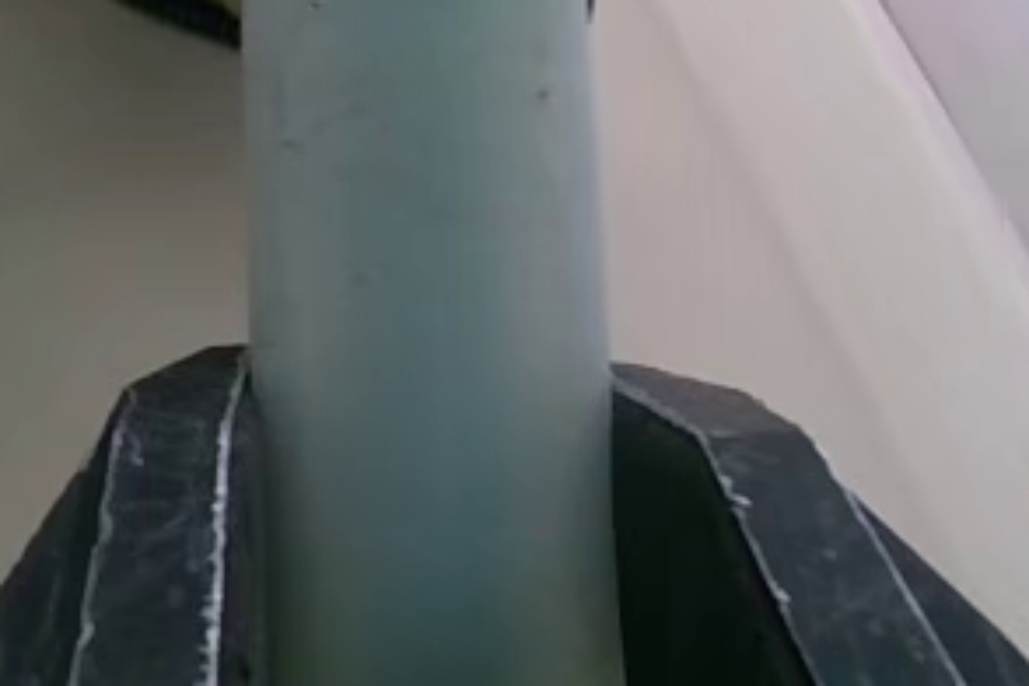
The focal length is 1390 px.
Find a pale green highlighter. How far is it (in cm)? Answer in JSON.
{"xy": [421, 127], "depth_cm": 8.6}
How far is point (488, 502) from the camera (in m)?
0.084
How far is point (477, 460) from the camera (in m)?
0.084
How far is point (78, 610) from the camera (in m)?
0.064
